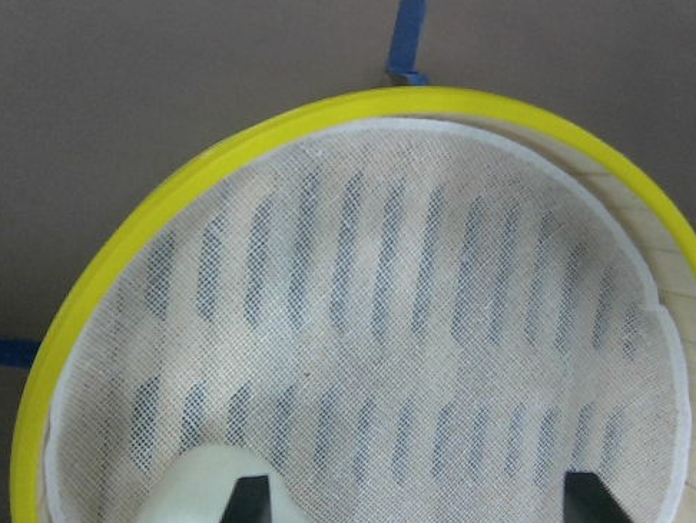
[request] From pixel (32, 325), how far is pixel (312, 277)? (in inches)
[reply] Around 3.8 in
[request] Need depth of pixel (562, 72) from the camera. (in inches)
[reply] Around 9.9 in
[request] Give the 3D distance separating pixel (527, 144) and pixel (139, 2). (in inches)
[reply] Around 5.3 in
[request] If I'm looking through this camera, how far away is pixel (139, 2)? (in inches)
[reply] Around 8.6 in
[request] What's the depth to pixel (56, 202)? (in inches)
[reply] Around 8.7 in
